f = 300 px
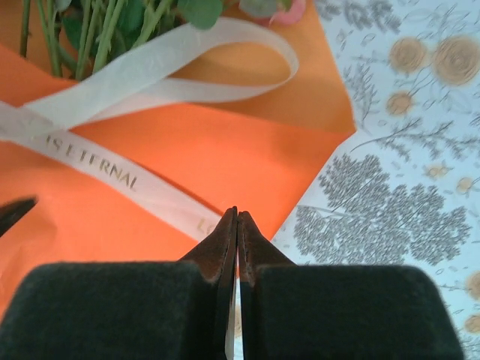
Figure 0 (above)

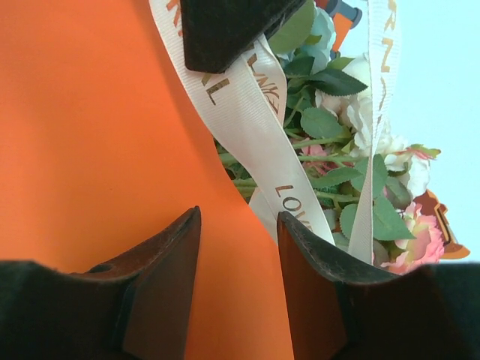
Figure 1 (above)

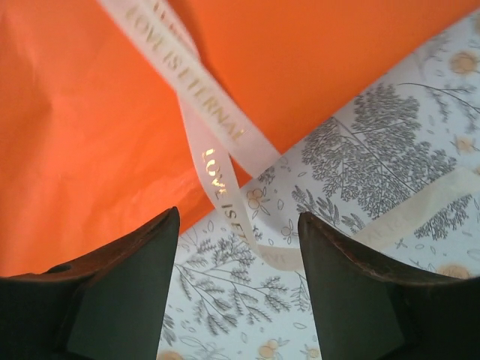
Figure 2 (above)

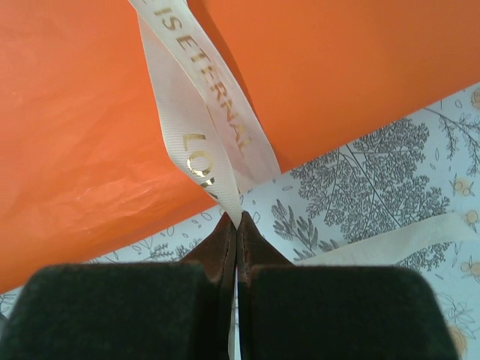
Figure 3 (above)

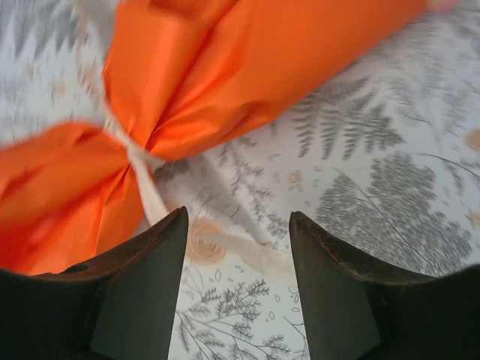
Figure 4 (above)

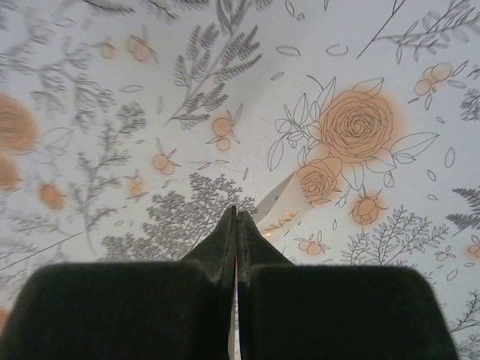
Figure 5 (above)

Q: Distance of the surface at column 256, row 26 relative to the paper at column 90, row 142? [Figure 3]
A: ~12.0 centimetres
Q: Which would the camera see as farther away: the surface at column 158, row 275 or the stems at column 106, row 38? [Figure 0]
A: The stems at column 106, row 38, it's more distant.
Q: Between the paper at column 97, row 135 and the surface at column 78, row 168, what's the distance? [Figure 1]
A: It comes to 1.7 centimetres.
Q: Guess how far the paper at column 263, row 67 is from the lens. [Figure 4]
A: 19.2 centimetres from the camera.
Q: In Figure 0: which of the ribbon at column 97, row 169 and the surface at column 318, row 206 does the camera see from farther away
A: My answer is the surface at column 318, row 206.
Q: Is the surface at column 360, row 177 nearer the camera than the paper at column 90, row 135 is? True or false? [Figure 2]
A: false
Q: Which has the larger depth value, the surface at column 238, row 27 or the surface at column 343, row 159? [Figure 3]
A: Farther: the surface at column 343, row 159
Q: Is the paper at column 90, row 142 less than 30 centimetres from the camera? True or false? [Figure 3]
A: true
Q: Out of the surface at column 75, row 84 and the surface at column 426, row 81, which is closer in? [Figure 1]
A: It's the surface at column 75, row 84.
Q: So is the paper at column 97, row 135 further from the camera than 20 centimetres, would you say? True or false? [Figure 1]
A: false
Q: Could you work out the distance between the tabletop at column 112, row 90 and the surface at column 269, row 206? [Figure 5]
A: It's about 12.0 centimetres.
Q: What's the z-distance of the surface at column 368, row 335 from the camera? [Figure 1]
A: It's roughly 5.1 centimetres from the lens.
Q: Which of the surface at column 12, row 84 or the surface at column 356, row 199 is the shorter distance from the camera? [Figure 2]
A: The nearer one is the surface at column 12, row 84.
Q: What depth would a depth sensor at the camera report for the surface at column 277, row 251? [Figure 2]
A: I'd estimate 25.8 centimetres.
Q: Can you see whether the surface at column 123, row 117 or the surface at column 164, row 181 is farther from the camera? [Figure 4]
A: It's the surface at column 164, row 181.
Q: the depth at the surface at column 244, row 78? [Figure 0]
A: That's 24.7 centimetres.
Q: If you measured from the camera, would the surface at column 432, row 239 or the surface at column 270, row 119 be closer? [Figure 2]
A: Closer: the surface at column 270, row 119
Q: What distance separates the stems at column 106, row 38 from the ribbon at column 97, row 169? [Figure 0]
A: Estimated: 9.3 centimetres.
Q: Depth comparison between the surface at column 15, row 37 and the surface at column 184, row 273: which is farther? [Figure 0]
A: The surface at column 15, row 37 lies farther out.
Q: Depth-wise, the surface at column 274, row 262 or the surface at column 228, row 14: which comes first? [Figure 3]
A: The surface at column 274, row 262 is closest.
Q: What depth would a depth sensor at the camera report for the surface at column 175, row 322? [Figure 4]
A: 25.1 centimetres or so.
